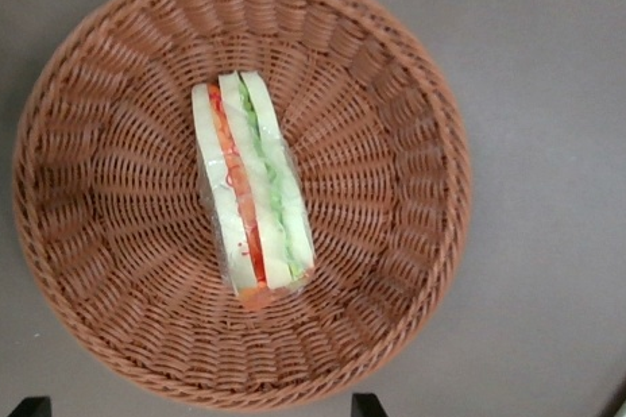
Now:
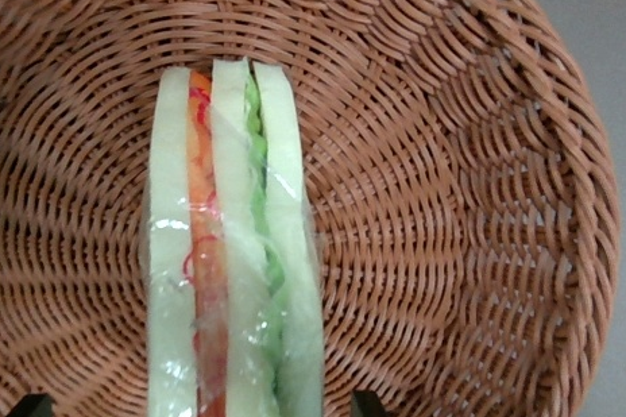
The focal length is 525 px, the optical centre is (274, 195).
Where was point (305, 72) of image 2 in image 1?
[271, 71]
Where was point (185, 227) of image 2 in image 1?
[222, 162]
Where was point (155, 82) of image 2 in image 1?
[188, 96]
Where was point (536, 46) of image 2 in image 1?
[388, 30]
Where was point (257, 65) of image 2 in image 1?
[242, 74]
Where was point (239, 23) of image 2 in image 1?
[228, 52]
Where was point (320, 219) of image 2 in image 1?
[298, 154]
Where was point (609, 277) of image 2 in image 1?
[462, 147]
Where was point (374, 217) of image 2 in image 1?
[330, 147]
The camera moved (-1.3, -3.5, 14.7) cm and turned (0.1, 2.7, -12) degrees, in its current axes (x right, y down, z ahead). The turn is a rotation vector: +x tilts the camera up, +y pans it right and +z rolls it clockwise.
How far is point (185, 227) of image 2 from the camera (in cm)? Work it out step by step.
Match in image 1: (222, 162)
Lens distortion: small
Without the rotation = (222, 162) rotated by (-0.1, -2.7, 12) degrees = (205, 150)
Shift in y = 150 - 227 = -77 px
Pixels from centre = 150 - 195 = -45 px
Depth = (focal length · move down - pixels from centre · move ahead) / shift = (525 · (-3.5) - (-45) · 14.7) / (-77) = (-1837.5 - (-661.5)) / (-77) = -1176 / (-77) = 15.3 cm
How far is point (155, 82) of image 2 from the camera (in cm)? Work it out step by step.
Match in image 1: (188, 96)
Lens distortion: small
Without the rotation = (188, 96) rotated by (-0.1, -2.7, 12) degrees = (185, 78)
Shift in x = 185 - 155 = 30 px
Pixels from centre = 185 - 274 = -89 px
Depth = (focal length · move right - pixels from centre · move ahead) / shift = (525 · (-1.3) - (-89) · 14.7) / 30 = (-682.5 - (-1308.3)) / 30 = 625.8 / 30 = 20.9 cm
